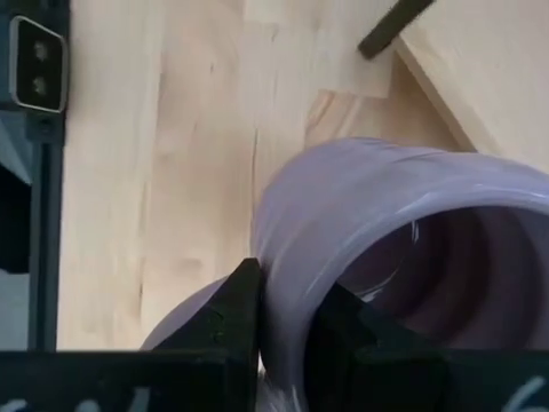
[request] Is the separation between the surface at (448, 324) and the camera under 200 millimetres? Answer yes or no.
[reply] Yes.
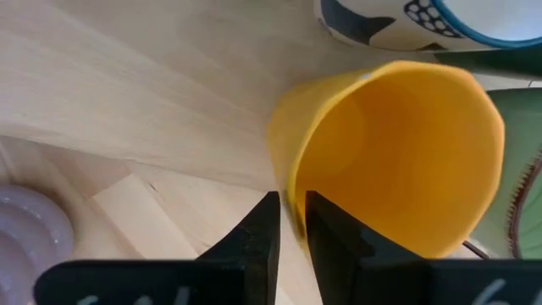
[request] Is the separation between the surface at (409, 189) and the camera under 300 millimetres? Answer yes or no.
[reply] Yes.
